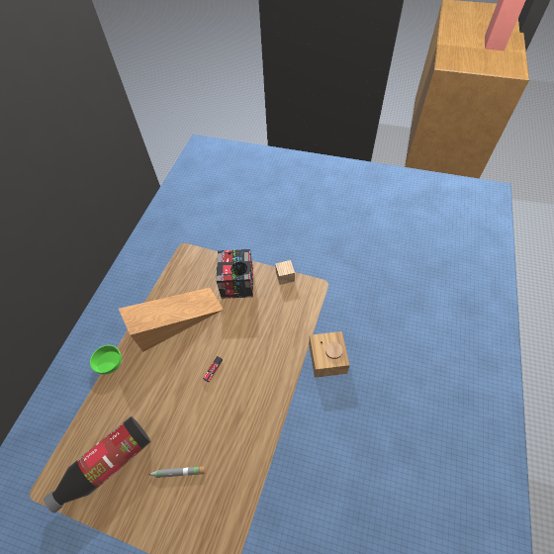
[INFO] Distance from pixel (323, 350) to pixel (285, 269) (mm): 204mm
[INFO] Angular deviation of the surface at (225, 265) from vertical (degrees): 89 degrees
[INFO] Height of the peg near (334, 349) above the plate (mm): 7mm
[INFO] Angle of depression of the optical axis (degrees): 56 degrees
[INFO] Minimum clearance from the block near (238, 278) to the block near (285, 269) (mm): 52mm
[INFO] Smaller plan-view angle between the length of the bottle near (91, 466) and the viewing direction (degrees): 50 degrees
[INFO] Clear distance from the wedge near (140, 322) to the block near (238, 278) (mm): 8mm
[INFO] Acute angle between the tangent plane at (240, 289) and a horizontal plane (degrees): 90 degrees
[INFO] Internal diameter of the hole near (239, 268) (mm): 35mm
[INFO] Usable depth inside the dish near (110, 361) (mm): 19mm
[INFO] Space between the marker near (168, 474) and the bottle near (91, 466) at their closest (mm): 38mm
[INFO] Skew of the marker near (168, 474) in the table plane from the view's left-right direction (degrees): 4 degrees
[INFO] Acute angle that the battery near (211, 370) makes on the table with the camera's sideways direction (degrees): 62 degrees
